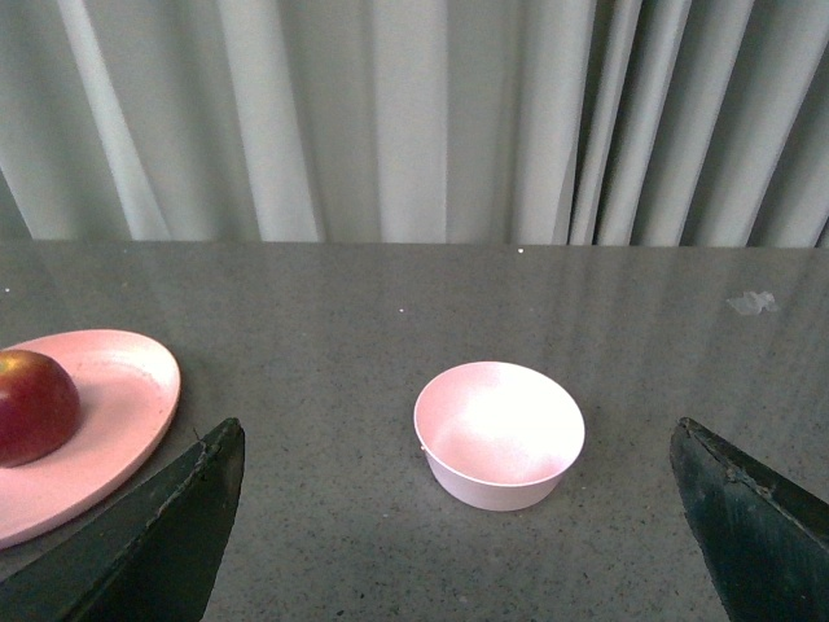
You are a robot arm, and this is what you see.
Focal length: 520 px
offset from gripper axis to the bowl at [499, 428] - right by 0.061 m / down by 0.225 m
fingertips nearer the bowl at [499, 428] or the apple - the bowl
